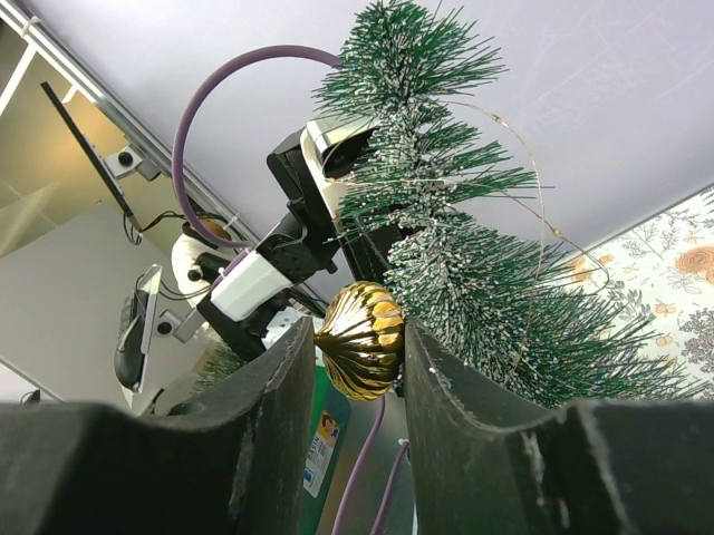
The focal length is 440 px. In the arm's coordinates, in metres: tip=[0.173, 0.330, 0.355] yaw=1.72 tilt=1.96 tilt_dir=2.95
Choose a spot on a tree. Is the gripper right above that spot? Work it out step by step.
Tree: at (489, 292)
Going straight down, the gripper lands at: (356, 329)
Error right in the picture ~ 0.042 m
Error up in the picture ~ 0.031 m
Picture right, in the arm's axes = (cos(yaw), sin(yaw)) = (cos(1.72), sin(1.72)) = (-0.149, 0.989)
Picture up, in the arm's axes = (-sin(yaw), cos(yaw)) = (-0.989, -0.149)
Move = error right * picture right + error up * picture up = 0.042 * (-0.149, 0.989) + 0.031 * (-0.989, -0.149) = (-0.037, 0.037) m
Target = tip + move = (0.173, 0.330) + (-0.037, 0.037) = (0.136, 0.367) m
Distance to move = sqrt((-0.037)**2 + 0.037**2) = 0.052 m
Lined up (within 0.02 m)? 0.052 >= 0.02, so no
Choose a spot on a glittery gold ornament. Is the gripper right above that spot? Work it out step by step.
Glittery gold ornament: at (360, 337)
Going straight down, the gripper lands at: (356, 329)
Error right in the picture ~ 0.006 m
Error up in the picture ~ -0.016 m
Picture right, in the arm's axes = (cos(yaw), sin(yaw)) = (cos(1.72), sin(1.72)) = (-0.149, 0.989)
Picture up, in the arm's axes = (-sin(yaw), cos(yaw)) = (-0.989, -0.149)
Move = error right * picture right + error up * picture up = 0.006 * (-0.149, 0.989) + (-0.016) * (-0.989, -0.149) = (0.015, 0.008) m
Target = tip + move = (0.173, 0.330) + (0.015, 0.008) = (0.188, 0.338) m
Distance to move = sqrt(0.015**2 + 0.008**2) = 0.017 m
Lined up (within 0.02 m)? 0.017 < 0.02, so yes
